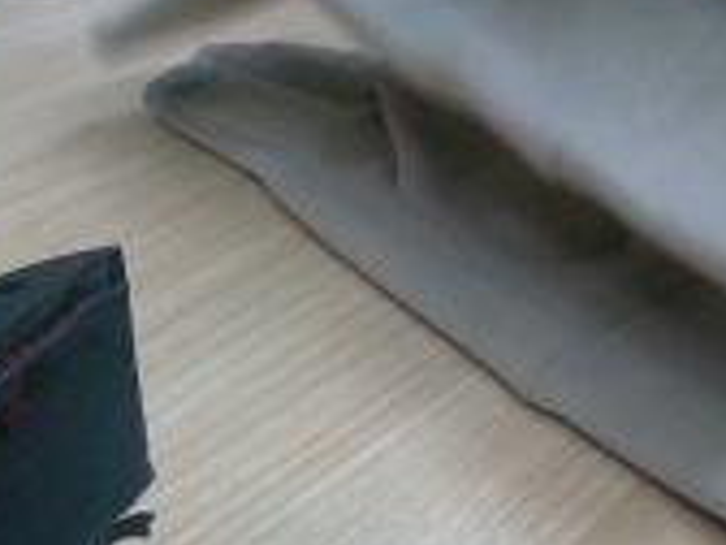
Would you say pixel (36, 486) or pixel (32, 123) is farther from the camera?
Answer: I'd go with pixel (32, 123).
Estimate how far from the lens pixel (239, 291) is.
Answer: I'd say 23.3 cm.
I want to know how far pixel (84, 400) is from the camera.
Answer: Looks like 8.4 cm.
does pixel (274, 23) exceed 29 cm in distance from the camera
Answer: yes
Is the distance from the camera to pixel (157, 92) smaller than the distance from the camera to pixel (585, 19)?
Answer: no
